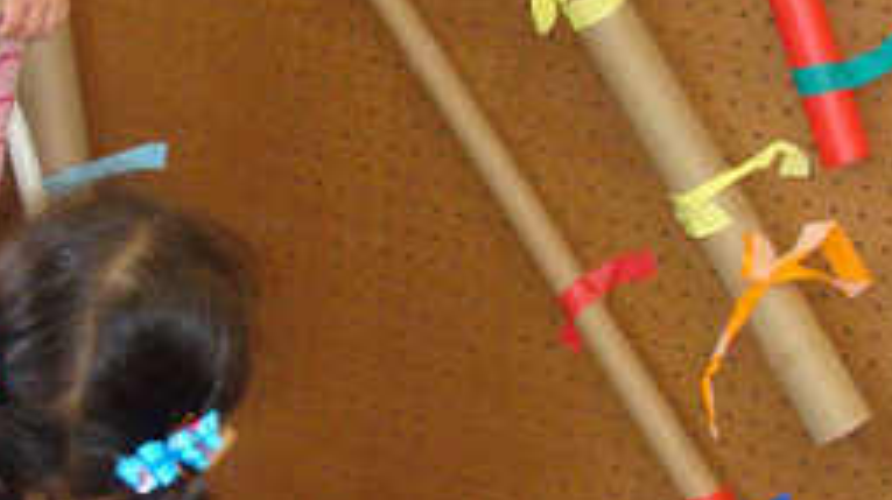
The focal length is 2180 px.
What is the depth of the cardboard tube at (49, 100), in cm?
243.9
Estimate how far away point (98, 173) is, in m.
2.150
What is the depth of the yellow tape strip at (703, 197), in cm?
211.7
